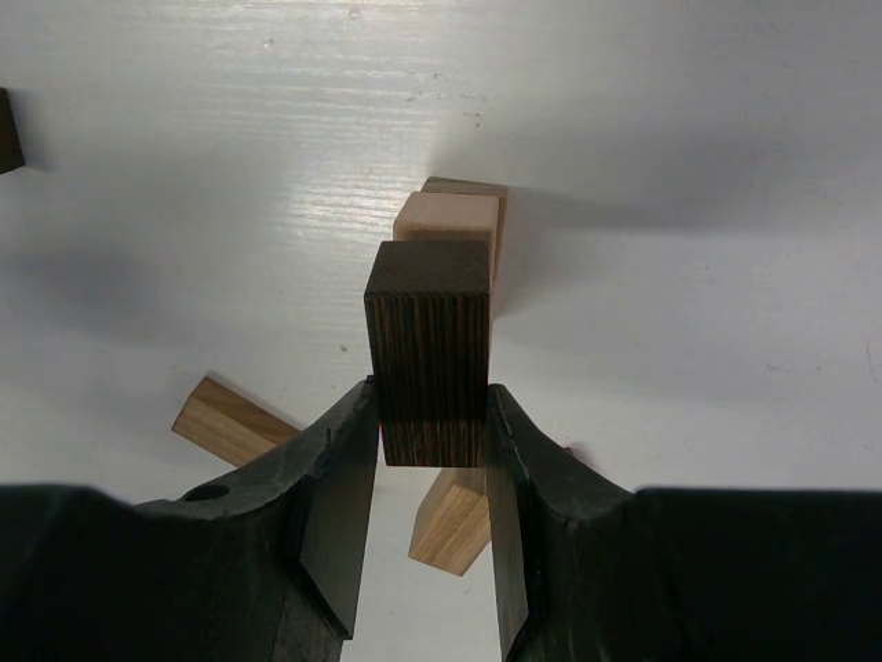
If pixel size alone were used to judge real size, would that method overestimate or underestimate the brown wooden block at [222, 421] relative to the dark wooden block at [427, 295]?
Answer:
underestimate
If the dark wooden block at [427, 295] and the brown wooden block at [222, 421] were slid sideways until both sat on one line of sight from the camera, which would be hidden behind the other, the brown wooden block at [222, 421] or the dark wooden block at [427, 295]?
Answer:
the brown wooden block
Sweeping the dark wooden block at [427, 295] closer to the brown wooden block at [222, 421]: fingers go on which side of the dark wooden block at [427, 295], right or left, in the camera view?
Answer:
right
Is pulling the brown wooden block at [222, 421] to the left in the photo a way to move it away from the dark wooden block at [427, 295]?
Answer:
yes
